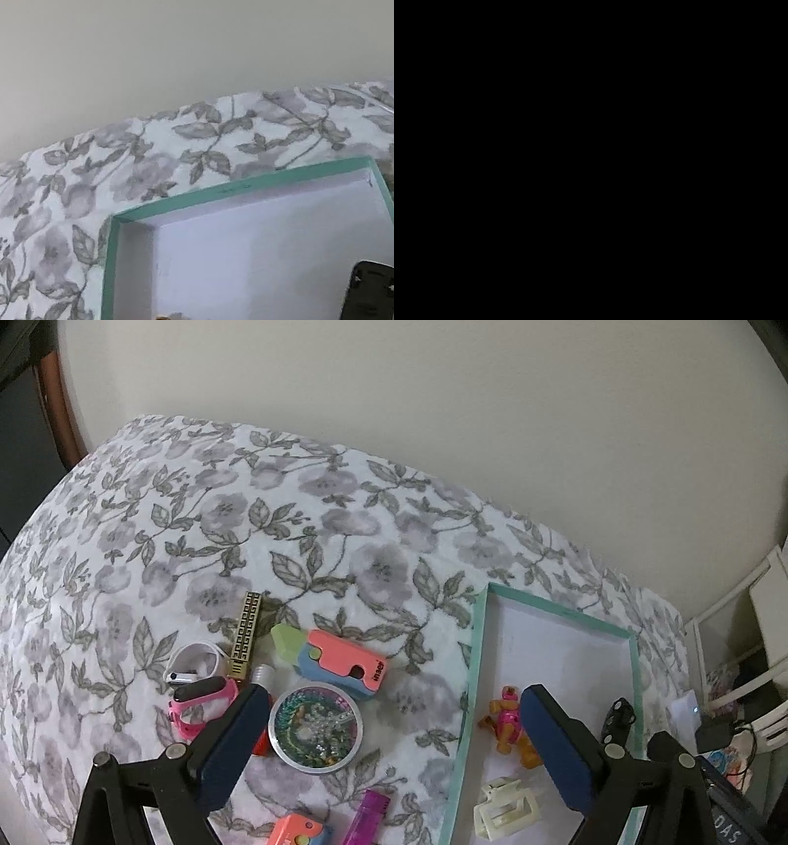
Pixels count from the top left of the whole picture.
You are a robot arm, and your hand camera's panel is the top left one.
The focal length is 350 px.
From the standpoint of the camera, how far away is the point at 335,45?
37.0cm

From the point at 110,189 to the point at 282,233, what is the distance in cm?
20.2

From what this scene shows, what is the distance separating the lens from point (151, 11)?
38.1cm

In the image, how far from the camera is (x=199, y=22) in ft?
1.256

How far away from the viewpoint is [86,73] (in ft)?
1.456

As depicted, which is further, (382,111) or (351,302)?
(382,111)

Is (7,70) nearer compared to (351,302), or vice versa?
(351,302)

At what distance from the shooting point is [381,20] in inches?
13.26

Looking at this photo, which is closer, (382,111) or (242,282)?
(242,282)

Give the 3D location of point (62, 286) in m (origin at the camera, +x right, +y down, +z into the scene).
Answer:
(-0.139, 0.116, 0.319)

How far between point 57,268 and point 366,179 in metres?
0.313

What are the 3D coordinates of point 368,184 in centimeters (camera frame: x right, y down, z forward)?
(14.4, 1.6, 27.2)

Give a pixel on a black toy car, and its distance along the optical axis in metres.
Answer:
[367,315], 0.182 metres

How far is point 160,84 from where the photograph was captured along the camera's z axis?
1.457 feet

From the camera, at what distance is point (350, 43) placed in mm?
364

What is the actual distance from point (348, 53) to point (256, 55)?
0.107 meters

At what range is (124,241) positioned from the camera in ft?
1.008

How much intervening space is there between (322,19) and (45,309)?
41.7cm
